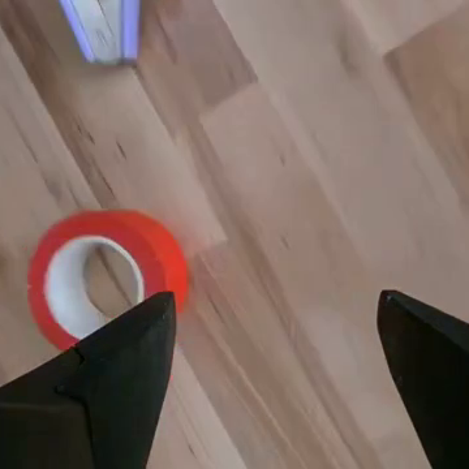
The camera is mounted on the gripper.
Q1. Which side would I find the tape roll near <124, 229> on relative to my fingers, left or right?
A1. It's left for the tape roll near <124, 229>.

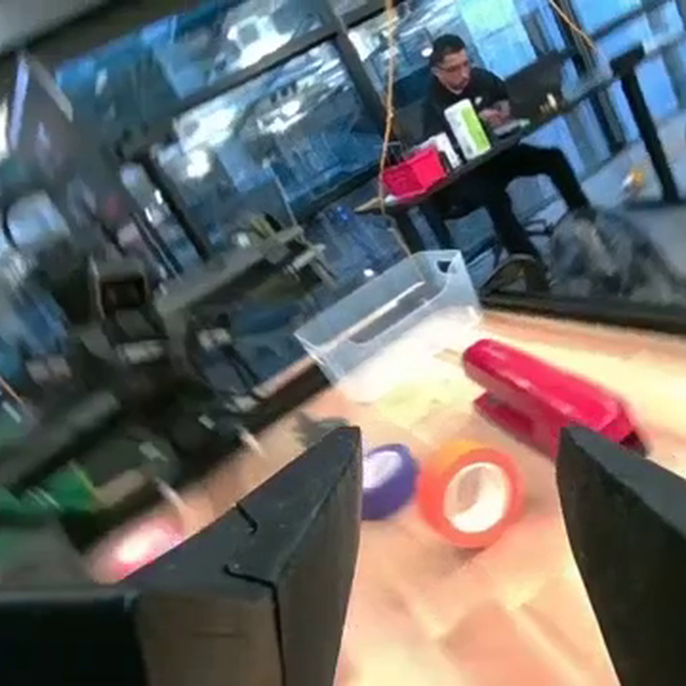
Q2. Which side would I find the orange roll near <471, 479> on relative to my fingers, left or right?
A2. It's right for the orange roll near <471, 479>.

